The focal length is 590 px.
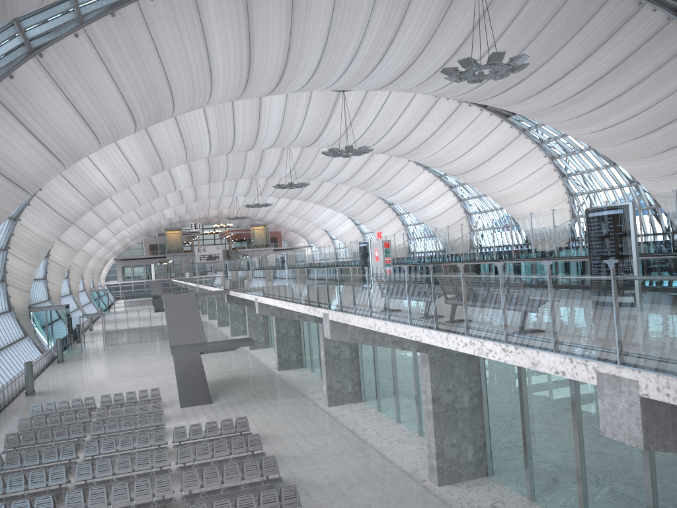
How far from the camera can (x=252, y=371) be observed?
34817 mm

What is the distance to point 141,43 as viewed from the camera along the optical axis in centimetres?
2520

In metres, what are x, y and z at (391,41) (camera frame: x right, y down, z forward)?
(2.81, -11.23, 30.97)

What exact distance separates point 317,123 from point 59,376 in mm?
27089

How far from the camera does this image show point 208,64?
1111 inches

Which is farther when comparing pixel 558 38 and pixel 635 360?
pixel 558 38

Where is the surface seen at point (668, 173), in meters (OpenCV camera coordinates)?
(23.36, -5.68, 41.47)

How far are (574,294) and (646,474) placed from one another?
6.78m

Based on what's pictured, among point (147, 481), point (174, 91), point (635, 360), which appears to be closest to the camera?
point (635, 360)

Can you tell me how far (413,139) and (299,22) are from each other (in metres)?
26.4

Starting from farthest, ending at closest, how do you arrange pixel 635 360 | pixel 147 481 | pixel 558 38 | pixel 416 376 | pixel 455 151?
pixel 455 151 → pixel 558 38 → pixel 416 376 → pixel 147 481 → pixel 635 360

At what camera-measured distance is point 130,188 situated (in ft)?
200

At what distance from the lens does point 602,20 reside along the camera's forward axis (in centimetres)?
3166

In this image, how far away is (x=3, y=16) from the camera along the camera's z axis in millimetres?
14313

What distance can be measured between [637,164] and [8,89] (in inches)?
1569

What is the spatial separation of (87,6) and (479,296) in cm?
2083

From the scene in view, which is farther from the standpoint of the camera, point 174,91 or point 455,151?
point 455,151

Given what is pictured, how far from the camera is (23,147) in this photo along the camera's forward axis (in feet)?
85.1

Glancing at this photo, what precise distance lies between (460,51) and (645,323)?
30.1 m

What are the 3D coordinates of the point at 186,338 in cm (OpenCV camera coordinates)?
(-703, 394, 2716)

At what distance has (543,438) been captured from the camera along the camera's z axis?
14.0 metres

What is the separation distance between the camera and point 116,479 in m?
16.8

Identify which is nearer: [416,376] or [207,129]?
[416,376]
